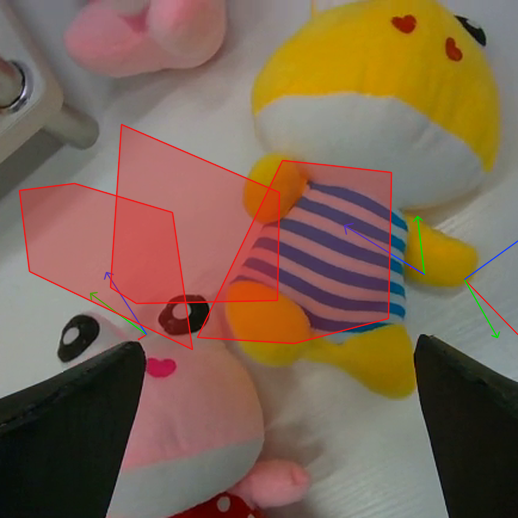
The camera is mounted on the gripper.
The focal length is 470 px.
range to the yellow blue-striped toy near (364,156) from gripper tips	102 mm
